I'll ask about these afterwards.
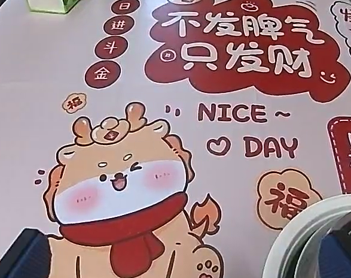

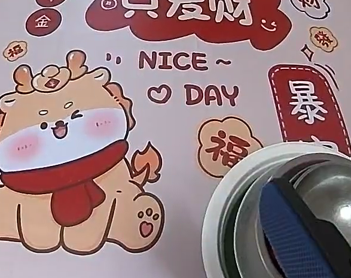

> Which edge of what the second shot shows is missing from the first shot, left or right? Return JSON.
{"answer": "right"}
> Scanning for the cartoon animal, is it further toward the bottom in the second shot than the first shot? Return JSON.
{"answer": "no"}
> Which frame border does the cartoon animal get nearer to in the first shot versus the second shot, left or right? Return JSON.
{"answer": "right"}
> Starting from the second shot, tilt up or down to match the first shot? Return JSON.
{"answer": "up"}
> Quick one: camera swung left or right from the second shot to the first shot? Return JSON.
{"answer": "left"}
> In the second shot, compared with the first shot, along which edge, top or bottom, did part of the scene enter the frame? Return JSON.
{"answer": "bottom"}
